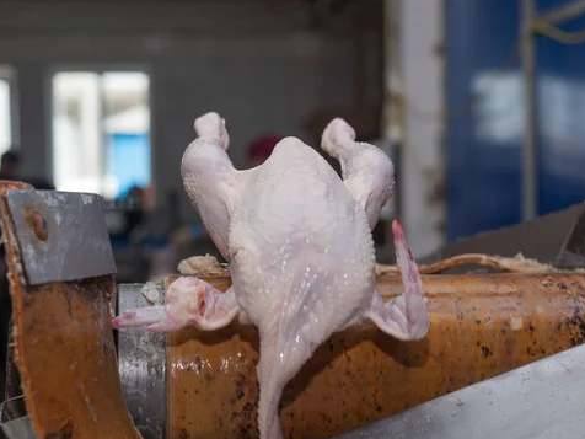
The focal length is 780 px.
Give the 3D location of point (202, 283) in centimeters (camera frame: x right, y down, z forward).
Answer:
(-12, 9, 108)

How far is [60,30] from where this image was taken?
10.00 metres

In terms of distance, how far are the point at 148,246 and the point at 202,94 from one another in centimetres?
285

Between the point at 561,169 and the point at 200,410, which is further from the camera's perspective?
the point at 561,169

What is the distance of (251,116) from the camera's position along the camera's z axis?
1037 centimetres

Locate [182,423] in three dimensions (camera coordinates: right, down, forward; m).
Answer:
(-0.15, 0.29, 1.10)

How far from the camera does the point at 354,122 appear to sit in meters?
7.04

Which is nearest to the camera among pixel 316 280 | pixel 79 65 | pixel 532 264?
pixel 316 280

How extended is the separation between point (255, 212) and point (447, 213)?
4.68m

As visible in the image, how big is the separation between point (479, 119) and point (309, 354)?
14.0 ft

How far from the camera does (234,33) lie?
10.3m

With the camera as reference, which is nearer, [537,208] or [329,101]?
[537,208]

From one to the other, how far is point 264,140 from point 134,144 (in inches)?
154

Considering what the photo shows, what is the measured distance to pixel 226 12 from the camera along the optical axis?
10100mm

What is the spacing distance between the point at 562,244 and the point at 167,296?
2.87 ft

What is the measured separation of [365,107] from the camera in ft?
24.3

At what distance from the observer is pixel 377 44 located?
10403mm

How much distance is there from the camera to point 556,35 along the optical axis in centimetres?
388

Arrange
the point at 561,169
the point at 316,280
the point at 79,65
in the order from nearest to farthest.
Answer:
the point at 316,280 < the point at 561,169 < the point at 79,65

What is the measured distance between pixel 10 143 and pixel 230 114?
2.82 m

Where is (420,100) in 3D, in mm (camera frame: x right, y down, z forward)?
(923, -857, 5627)

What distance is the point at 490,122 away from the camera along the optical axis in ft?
15.9

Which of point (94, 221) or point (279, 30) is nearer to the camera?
point (94, 221)
